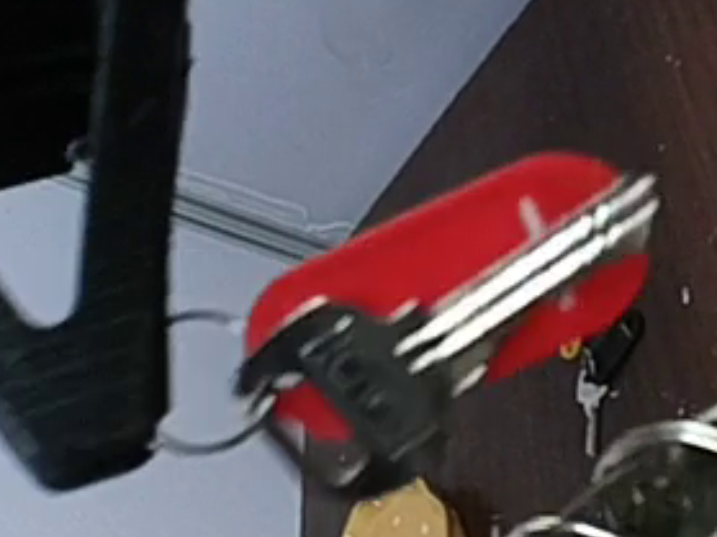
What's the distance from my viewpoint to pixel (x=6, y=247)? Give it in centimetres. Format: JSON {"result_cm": 86.7}
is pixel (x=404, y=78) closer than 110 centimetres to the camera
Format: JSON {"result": true}
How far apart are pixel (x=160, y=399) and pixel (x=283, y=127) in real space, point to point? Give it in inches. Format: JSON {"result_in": 33.3}
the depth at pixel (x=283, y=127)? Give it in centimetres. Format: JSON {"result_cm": 91.8}
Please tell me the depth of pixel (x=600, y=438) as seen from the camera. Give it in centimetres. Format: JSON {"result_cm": 45.2}
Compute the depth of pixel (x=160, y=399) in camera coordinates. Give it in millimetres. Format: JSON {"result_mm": 92}
